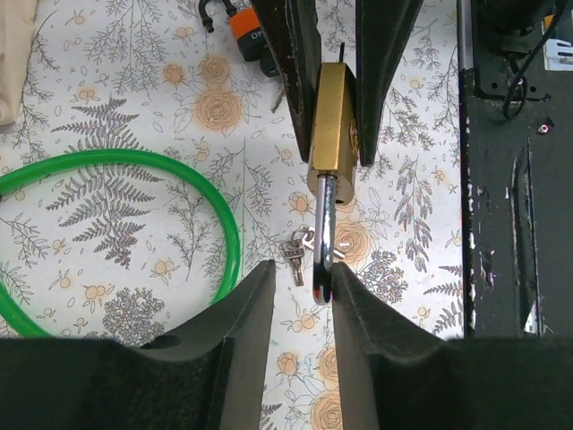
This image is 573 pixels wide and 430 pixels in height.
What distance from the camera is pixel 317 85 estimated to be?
0.444 ft

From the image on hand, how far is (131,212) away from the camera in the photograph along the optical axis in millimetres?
347

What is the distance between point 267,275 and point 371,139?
65mm

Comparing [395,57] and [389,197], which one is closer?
[395,57]

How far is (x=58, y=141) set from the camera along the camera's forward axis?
14.11 inches

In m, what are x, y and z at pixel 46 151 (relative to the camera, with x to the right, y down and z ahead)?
(-0.215, -0.057, 0.356)

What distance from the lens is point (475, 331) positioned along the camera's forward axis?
0.330 m

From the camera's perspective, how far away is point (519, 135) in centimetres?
36.4

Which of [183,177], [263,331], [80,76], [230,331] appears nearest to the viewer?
[230,331]

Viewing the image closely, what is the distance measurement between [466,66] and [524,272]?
8.31 inches

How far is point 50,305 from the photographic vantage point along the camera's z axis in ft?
1.085

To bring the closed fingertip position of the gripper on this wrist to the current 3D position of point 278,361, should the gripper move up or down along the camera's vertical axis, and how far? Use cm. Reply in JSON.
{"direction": "down", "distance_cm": 10.3}

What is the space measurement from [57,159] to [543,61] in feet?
1.549

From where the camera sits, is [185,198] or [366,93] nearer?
[366,93]

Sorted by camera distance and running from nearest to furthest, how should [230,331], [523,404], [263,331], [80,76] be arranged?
[523,404]
[230,331]
[263,331]
[80,76]

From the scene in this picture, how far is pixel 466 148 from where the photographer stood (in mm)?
364

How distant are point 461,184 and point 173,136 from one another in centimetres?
27.5

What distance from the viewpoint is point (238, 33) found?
362 millimetres

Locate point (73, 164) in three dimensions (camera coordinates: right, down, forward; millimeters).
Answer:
(-185, -44, 346)

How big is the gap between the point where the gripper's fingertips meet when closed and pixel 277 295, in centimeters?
19.3

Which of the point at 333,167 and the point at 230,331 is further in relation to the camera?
the point at 333,167

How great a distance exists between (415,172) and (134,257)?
0.265 meters

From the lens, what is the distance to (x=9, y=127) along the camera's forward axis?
1.180ft

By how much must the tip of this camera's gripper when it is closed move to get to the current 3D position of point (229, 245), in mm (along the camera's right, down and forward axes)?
(-55, 6, 184)

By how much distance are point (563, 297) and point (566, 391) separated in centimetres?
38.6

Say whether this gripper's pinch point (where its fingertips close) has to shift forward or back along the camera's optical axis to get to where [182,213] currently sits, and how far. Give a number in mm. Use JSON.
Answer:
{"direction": "forward", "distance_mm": 198}

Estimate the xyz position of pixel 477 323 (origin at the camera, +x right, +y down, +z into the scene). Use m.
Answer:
(0.171, 0.097, 0.331)
